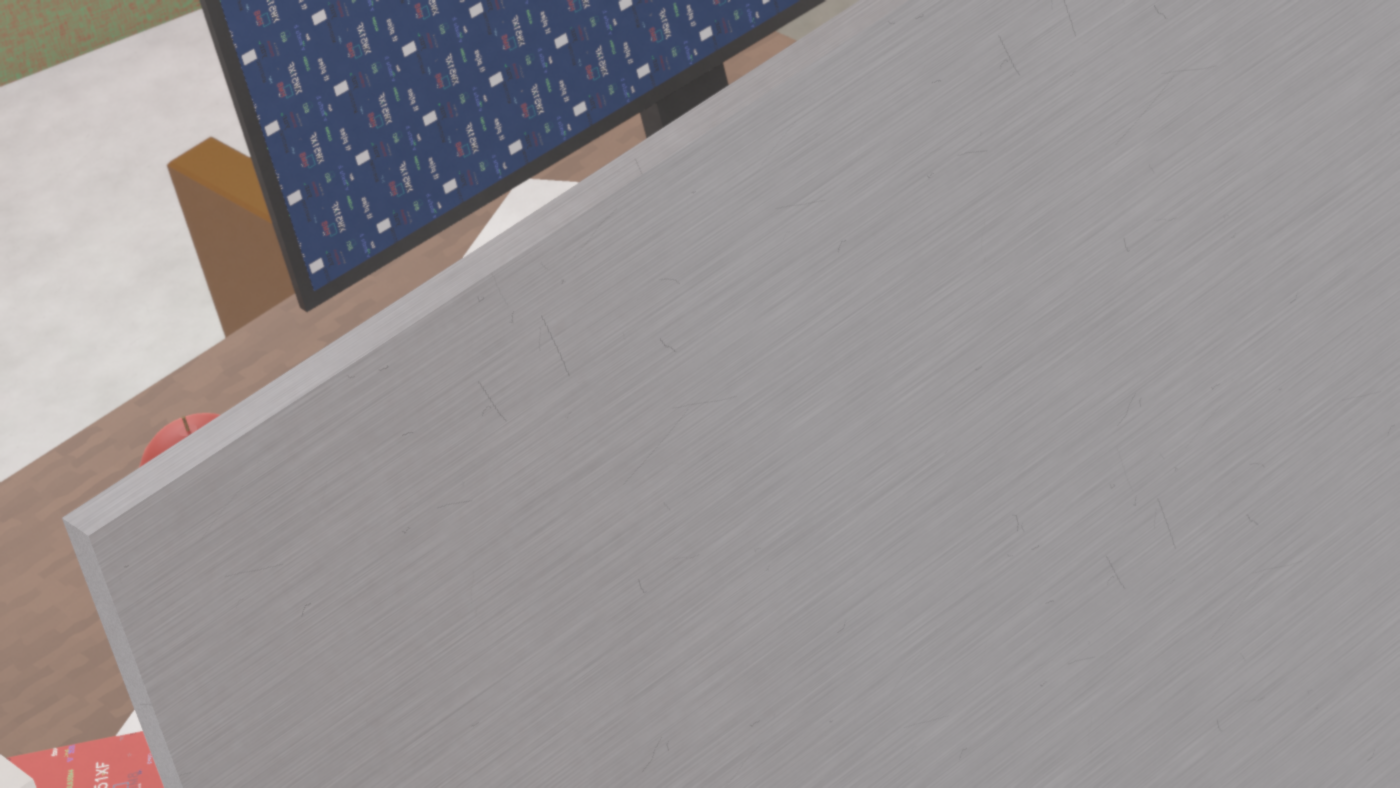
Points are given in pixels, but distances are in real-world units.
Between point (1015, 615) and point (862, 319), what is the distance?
8.52 inches

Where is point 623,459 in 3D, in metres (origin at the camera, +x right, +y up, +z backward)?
(-0.034, -0.029, -1.993)

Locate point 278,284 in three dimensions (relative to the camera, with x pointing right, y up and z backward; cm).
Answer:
(-40.3, 10.5, -431.0)

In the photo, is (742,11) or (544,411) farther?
(742,11)

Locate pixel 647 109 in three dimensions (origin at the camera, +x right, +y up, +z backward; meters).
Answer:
(-0.034, 0.182, -2.893)

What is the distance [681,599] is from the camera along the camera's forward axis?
80.63 inches

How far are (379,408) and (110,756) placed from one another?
77.8cm

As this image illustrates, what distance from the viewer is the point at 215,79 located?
510.5 cm

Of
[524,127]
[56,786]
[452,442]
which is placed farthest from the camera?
[524,127]

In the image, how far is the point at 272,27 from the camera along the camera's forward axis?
2.66m

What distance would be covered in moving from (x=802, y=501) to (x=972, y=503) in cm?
11.3

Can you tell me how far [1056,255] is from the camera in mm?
2130

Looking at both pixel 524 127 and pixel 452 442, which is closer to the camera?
pixel 452 442

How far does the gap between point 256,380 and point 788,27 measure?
6.821 ft

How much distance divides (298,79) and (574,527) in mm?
764

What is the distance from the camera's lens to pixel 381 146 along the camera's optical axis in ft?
9.00

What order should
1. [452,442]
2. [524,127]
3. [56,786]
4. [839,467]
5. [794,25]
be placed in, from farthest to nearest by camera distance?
[794,25], [524,127], [56,786], [839,467], [452,442]

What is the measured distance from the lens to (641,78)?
9.347ft

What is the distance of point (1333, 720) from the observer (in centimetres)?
240.1

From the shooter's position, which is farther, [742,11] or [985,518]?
[742,11]

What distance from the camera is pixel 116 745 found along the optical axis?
103.15 inches

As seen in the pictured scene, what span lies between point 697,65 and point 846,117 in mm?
872

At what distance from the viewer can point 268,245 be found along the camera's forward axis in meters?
4.28
